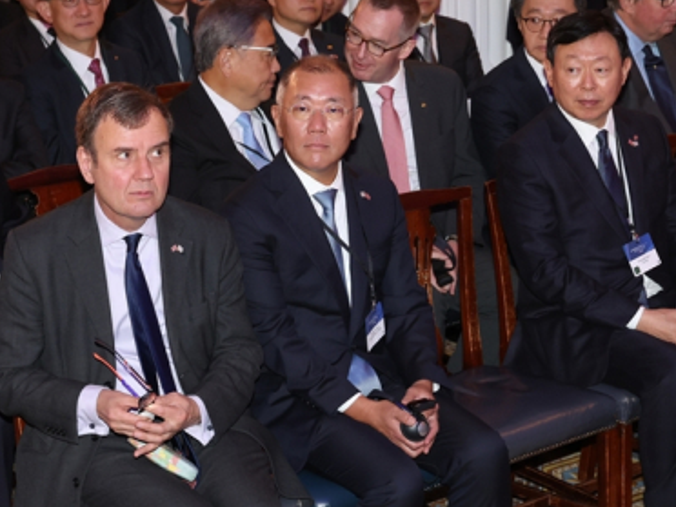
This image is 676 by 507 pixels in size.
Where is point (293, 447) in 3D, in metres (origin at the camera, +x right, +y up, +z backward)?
(-0.10, -0.45, -2.86)

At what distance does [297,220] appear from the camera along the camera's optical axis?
117 inches

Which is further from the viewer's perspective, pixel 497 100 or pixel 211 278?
pixel 497 100

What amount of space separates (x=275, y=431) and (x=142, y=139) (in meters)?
0.75

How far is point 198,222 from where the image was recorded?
109 inches

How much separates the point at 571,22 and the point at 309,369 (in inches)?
49.3

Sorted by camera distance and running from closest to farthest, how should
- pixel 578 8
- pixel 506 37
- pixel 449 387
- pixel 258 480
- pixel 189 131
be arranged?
pixel 258 480, pixel 449 387, pixel 189 131, pixel 578 8, pixel 506 37

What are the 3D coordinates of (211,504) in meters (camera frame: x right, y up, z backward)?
(-0.26, -0.52, -2.57)

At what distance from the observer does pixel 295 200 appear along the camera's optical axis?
9.77ft

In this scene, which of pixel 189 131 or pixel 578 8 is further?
pixel 578 8

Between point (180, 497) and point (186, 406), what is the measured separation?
184mm

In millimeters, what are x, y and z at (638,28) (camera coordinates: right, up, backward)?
(1080, 810, -4501)

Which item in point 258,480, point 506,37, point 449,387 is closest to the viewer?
point 258,480

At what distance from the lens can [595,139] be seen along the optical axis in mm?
3474

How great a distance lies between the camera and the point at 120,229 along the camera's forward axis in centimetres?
272

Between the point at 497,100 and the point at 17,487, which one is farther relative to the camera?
the point at 497,100

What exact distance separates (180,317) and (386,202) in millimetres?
676

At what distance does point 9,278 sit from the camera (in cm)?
261

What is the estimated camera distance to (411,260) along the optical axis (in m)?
3.13

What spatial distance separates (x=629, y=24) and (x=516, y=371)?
1.68m

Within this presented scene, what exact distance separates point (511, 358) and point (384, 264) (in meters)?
0.60

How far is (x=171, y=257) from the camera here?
8.90ft

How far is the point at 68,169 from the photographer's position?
3.57 meters
